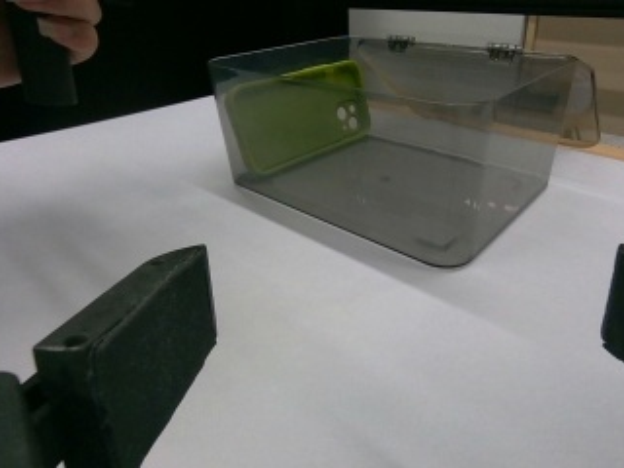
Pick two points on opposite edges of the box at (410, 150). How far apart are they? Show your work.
Actual span: about 25.3 cm
Edges: (225, 135), (551, 162)
Span in pixels = sqrt((551 - 225)^2 + (162 - 135)^2) = 327 px
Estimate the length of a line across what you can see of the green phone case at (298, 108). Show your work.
Actual span: about 5.3 cm
Edges: (288, 74), (313, 156)
Span in pixels = sqrt((313 - 288)^2 + (156 - 74)^2) = 86 px
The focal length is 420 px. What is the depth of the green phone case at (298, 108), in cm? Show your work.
Distance = focal length * actual span / span in pixels = 420 * 5.3 / 86 = 25.9 cm
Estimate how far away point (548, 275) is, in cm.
24.9
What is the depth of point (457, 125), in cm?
20.8
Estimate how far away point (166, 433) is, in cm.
16.7
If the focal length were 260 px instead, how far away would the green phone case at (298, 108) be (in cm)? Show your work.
Distance = focal length * actual span / span in pixels = 260 * 5.3 / 86 = 16.0 cm
